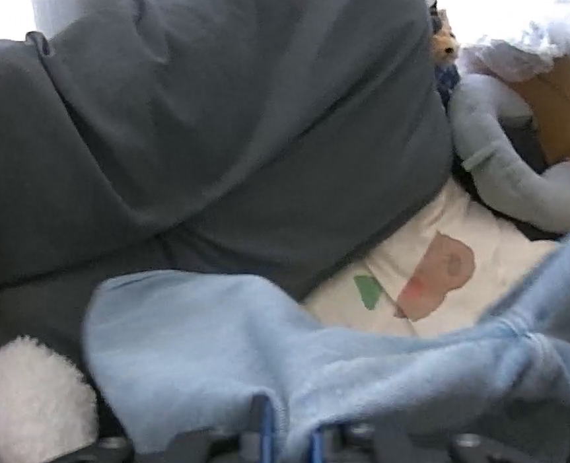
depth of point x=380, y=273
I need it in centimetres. approx. 65.1 centimeters
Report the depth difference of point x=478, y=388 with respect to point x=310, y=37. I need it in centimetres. approx. -32.7 centimeters
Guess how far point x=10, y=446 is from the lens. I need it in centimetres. approx. 28.8 centimeters
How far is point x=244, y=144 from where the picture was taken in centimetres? approx. 45.6 centimeters
